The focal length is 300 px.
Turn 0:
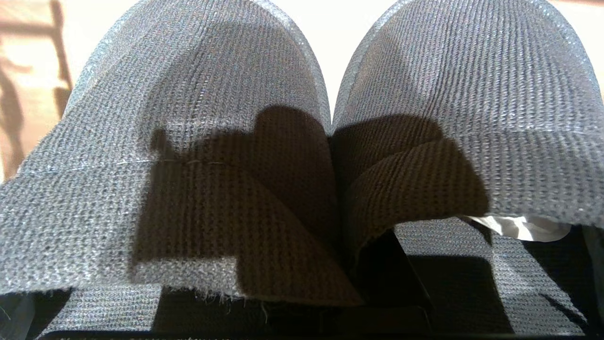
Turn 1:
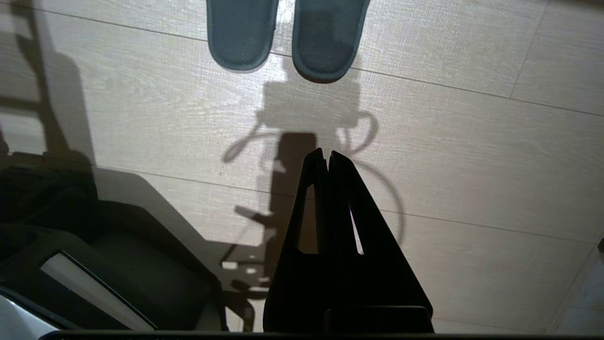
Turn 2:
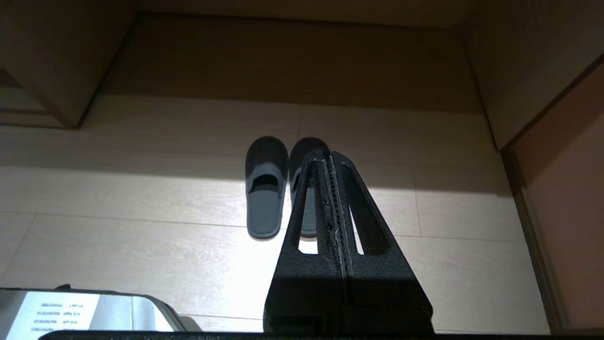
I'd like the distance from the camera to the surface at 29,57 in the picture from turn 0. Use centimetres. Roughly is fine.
Approximately 44 cm
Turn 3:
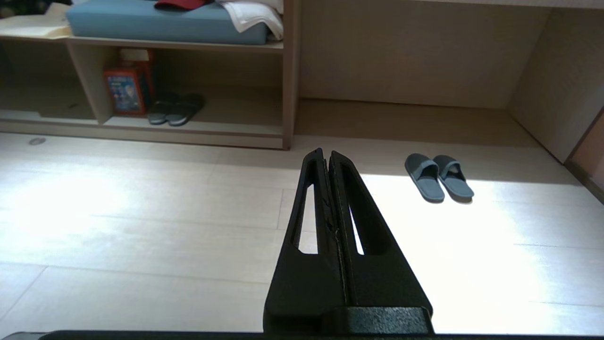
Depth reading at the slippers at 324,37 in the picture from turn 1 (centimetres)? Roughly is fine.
Approximately 37 cm
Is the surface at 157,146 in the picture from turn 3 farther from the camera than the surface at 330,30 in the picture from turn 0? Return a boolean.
True
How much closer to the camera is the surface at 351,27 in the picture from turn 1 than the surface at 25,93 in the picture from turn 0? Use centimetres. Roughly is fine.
9 cm
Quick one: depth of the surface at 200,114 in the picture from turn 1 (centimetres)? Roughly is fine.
Approximately 42 cm
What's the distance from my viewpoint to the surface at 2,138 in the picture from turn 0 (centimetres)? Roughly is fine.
Approximately 47 cm
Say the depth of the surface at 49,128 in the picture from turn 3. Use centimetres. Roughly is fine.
Approximately 133 cm
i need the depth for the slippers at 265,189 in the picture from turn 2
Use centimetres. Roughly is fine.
Approximately 76 cm
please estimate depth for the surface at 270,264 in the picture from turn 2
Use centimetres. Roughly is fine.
Approximately 69 cm
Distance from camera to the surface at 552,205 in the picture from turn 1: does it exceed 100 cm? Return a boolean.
False
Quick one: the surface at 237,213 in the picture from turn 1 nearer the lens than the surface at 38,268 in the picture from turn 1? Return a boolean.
False
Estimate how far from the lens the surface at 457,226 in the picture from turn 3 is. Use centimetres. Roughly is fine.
Approximately 102 cm
